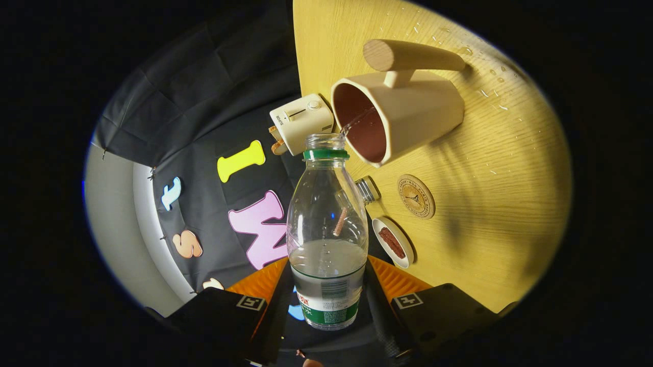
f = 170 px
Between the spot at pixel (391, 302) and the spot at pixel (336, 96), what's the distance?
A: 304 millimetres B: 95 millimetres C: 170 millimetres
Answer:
C
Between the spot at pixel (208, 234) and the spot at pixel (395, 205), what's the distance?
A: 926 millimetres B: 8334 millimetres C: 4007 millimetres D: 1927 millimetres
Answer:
A
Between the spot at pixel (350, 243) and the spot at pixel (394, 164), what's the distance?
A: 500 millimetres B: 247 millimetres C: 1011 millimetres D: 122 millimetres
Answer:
B
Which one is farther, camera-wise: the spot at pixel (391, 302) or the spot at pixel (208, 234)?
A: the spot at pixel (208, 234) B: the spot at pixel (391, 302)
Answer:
A
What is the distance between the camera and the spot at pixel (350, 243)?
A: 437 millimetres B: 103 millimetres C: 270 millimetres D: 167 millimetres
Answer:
B
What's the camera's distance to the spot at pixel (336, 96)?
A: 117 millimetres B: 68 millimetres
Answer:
A
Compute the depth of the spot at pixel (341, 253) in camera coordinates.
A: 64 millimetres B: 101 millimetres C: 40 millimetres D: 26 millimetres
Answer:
B
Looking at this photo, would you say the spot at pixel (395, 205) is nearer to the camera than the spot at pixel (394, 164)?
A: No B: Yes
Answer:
A
